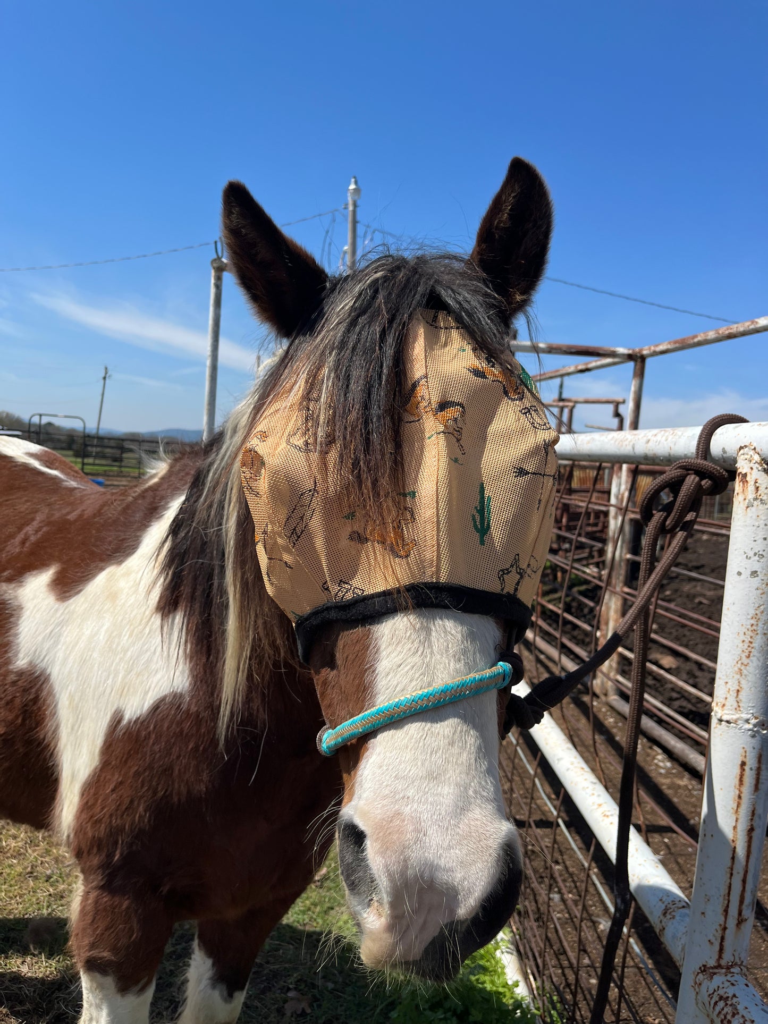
The fly mask at pixel (437, 501) measures 11.9 inches across.
The fly mask at pixel (437, 501) sits 24.4 inches from the camera.
